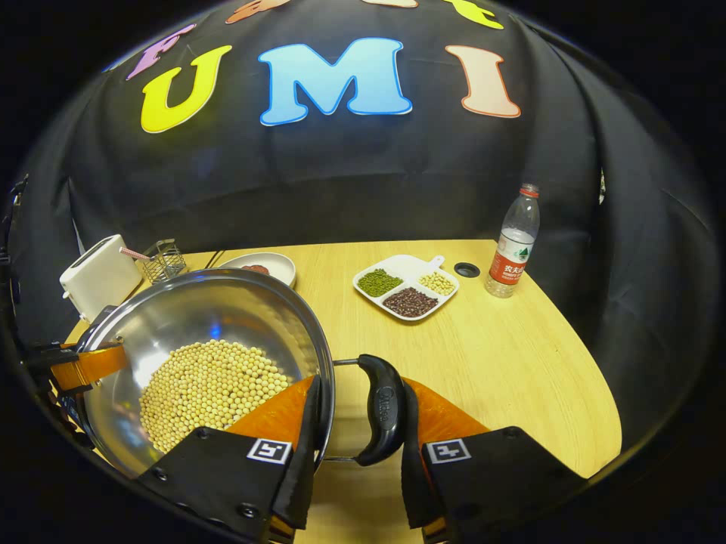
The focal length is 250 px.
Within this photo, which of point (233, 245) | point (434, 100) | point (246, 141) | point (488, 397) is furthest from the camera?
point (233, 245)

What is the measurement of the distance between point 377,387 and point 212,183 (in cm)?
68.7

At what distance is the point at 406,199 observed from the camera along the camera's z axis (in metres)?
0.585

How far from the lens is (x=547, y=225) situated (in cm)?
57.5

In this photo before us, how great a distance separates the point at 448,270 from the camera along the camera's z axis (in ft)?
1.627

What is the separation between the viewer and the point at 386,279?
1.504 ft

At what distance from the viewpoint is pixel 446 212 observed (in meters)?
0.603

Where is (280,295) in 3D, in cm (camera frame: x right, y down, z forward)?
(-7.2, 2.3, 20.3)

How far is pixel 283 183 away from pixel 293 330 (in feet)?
1.622

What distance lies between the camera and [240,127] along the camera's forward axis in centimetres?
44.7

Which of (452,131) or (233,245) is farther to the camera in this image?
(233,245)

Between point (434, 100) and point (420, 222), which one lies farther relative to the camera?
point (420, 222)

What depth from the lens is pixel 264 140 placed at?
1.579ft

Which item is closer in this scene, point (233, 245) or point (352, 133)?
point (352, 133)

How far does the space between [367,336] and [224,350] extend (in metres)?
0.205

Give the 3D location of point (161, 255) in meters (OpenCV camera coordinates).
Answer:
(-0.464, -0.049, 0.419)

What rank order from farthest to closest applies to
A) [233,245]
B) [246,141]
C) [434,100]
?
1. [233,245]
2. [246,141]
3. [434,100]

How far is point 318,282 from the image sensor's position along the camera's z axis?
479 mm

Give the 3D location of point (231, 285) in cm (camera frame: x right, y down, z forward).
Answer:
(-13.6, 1.5, 22.5)

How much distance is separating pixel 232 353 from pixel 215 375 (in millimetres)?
35

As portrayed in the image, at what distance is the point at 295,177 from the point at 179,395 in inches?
22.12

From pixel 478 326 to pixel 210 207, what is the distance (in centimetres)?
73.0

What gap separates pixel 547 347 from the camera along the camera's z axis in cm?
28.7
